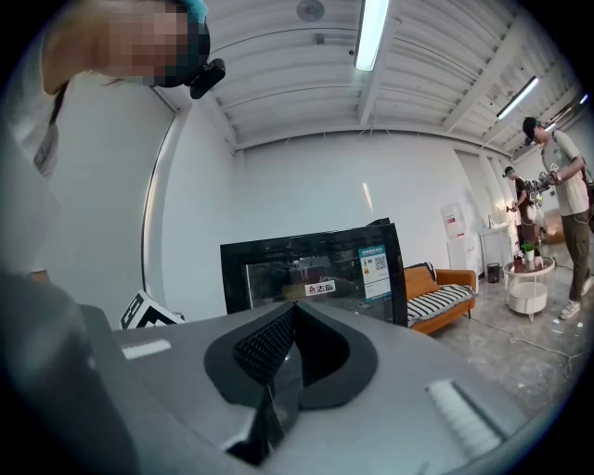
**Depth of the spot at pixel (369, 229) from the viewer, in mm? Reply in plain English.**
In this image, the depth of the spot at pixel (369, 229) is roughly 292mm.

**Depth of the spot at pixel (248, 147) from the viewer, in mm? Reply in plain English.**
In this image, the depth of the spot at pixel (248, 147) is roughly 2000mm.

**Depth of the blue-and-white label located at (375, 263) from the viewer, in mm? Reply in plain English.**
In this image, the depth of the blue-and-white label located at (375, 263) is roughly 280mm.

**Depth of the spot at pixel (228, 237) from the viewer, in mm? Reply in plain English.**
In this image, the depth of the spot at pixel (228, 237) is roughly 1545mm.

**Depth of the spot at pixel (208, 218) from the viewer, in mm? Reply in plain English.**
In this image, the depth of the spot at pixel (208, 218) is roughly 1222mm.

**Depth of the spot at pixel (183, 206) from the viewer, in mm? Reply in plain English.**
In this image, the depth of the spot at pixel (183, 206) is roughly 921mm.

